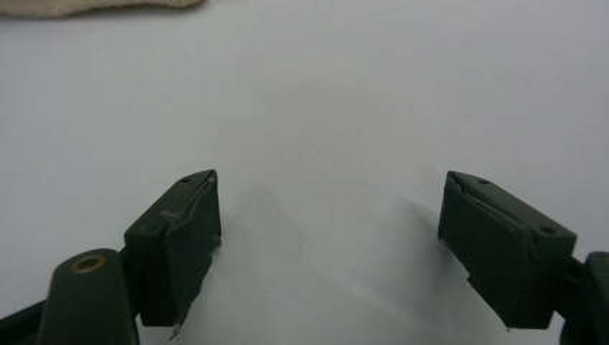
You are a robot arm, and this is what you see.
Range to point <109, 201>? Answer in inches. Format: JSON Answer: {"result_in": 4.5}
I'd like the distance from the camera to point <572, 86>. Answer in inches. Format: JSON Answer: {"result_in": 6.1}
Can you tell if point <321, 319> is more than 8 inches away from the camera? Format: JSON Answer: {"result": false}
